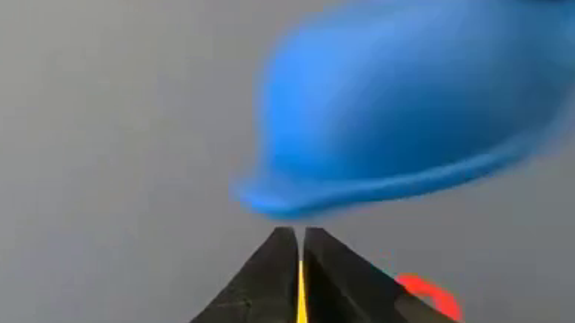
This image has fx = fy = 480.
Of the two, point (437,163) and point (254,231), which one is farther back?

point (254,231)

Is point (169,128) nearer than 40 cm to the camera or not?

yes

What's the as-the-crow-flies distance from point (426,126) to point (254,231) in centimetres?

17.2

Of point (202,254) and point (426,126), which lies nearer to the camera?

point (426,126)

Compared with point (243,178), is point (525,61) closer to the camera?

yes

